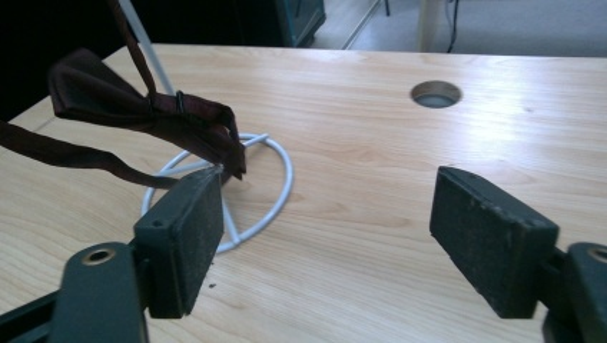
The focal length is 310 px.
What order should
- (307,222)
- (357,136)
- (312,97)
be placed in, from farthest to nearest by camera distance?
(312,97) > (357,136) > (307,222)

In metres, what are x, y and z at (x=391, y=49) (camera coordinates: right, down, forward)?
(0.497, -0.685, 1.741)

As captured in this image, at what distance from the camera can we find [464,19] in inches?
69.92

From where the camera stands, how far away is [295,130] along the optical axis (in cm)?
31.3

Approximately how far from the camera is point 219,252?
227mm

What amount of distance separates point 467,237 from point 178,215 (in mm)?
74

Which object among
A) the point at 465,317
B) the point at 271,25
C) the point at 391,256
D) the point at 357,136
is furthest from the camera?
the point at 271,25

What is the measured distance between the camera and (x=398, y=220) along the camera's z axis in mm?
222

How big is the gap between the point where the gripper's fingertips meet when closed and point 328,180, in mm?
148

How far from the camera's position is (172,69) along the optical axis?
46.8 centimetres

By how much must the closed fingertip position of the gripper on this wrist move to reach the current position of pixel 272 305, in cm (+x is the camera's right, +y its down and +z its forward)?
(-2.8, 7.9, 8.6)

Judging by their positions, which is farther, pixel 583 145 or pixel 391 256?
pixel 583 145

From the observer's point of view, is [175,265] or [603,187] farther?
[603,187]

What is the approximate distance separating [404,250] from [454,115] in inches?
5.95

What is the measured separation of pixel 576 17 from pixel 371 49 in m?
1.017

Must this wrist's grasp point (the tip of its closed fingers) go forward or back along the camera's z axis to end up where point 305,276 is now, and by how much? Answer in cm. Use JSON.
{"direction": "forward", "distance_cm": 9.4}

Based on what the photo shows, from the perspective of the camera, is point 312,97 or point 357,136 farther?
point 312,97

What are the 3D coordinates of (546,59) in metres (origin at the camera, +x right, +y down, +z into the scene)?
(0.253, -0.117, 0.321)

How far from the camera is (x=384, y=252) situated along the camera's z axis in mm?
209

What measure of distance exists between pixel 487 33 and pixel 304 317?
75.54 inches

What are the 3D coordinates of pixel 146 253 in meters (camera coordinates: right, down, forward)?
(-0.034, 0.018, 0.067)

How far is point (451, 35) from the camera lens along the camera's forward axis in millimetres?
1522

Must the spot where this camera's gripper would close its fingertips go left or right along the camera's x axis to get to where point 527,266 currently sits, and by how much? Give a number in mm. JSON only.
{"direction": "right", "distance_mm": 40}

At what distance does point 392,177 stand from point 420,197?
0.027 metres

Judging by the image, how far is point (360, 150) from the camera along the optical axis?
0.277 m

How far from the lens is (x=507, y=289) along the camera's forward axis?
70 millimetres

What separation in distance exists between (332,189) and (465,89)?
0.180 m
